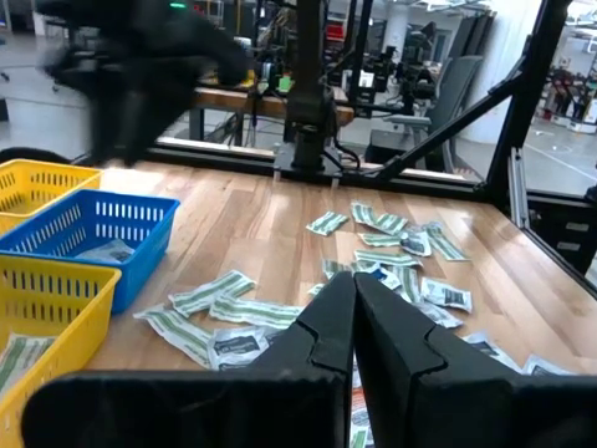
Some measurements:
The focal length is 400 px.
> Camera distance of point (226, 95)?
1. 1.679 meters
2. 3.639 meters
1. 1.679 meters
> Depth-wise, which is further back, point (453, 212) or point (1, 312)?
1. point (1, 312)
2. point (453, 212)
2. point (453, 212)
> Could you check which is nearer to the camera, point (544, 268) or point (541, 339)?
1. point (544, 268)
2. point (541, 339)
2. point (541, 339)
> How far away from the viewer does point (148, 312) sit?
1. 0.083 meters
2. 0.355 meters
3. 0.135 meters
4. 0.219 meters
2. 0.355 meters
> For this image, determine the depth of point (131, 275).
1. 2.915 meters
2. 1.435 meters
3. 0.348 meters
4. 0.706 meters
3. 0.348 meters
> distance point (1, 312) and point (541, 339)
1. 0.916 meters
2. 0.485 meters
2. 0.485 meters
